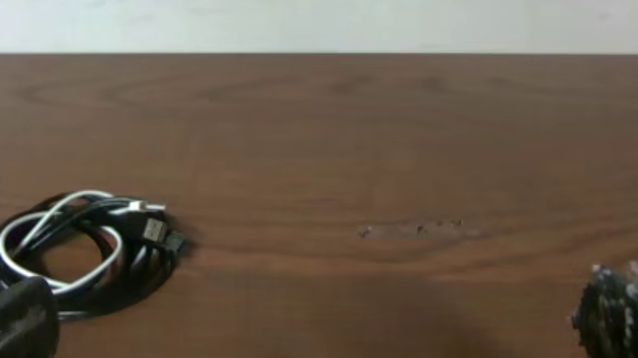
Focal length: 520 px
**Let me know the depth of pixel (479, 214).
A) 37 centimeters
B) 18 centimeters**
A) 37 centimeters

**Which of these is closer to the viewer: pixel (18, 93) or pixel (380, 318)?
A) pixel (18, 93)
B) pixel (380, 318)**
B) pixel (380, 318)

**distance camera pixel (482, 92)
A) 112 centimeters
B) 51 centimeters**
B) 51 centimeters

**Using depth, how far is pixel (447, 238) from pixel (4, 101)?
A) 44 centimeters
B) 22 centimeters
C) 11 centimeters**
A) 44 centimeters

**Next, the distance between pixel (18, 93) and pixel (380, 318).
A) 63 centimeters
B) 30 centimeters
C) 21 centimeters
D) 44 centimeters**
D) 44 centimeters

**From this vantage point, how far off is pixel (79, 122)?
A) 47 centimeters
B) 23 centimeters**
A) 47 centimeters

